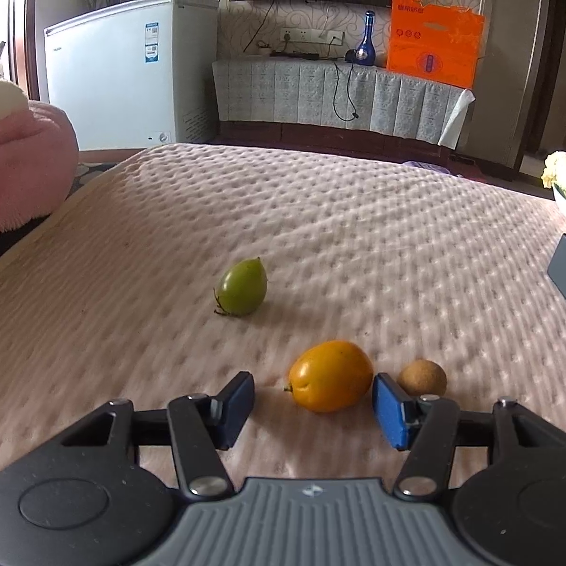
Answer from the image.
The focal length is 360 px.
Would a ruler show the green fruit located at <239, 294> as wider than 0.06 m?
No.
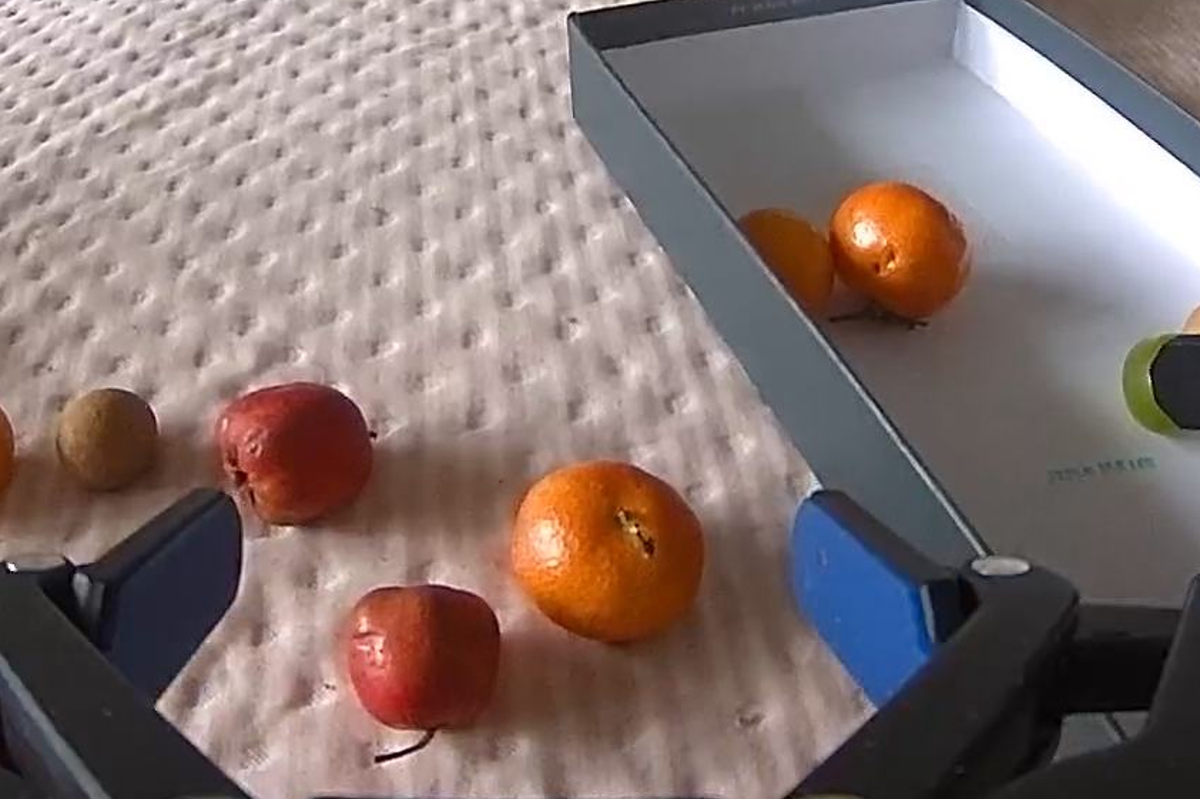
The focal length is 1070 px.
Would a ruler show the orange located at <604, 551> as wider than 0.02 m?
Yes.
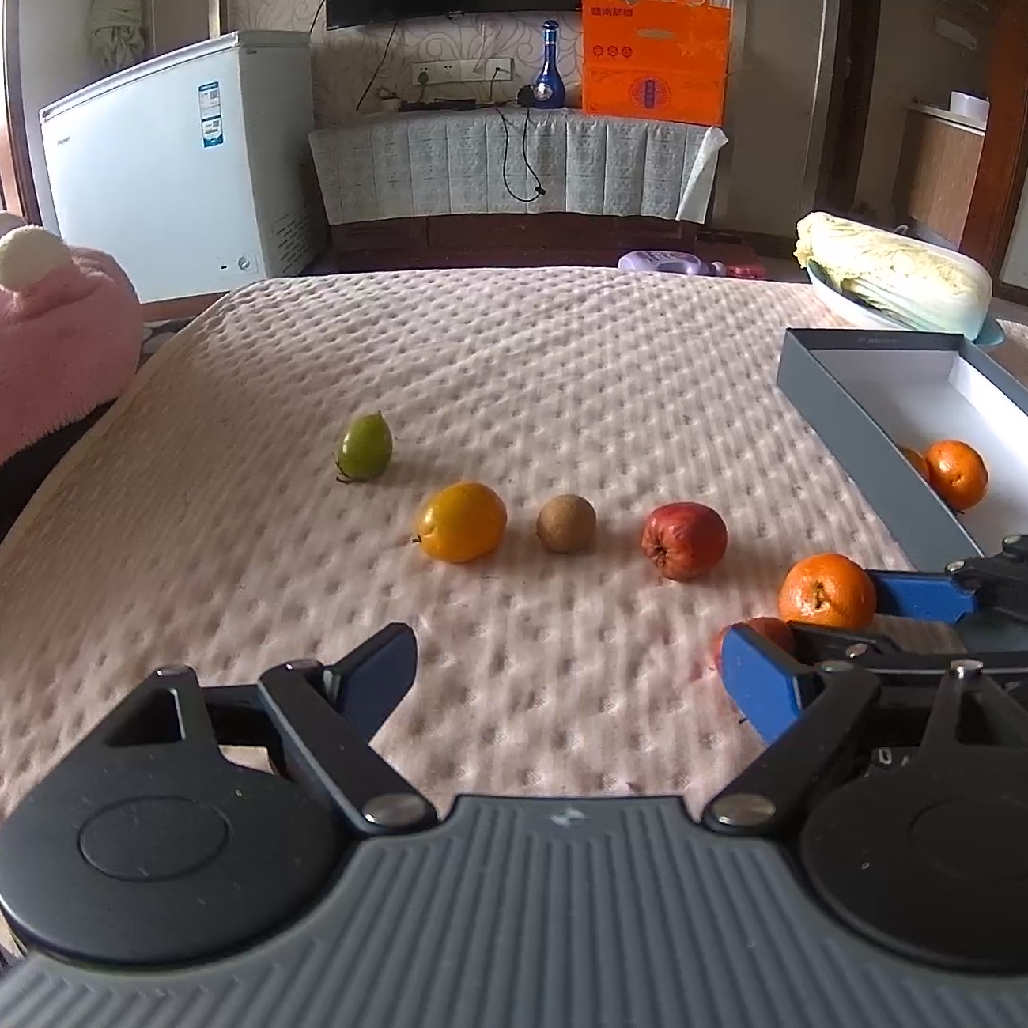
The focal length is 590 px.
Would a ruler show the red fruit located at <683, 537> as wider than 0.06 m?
No.
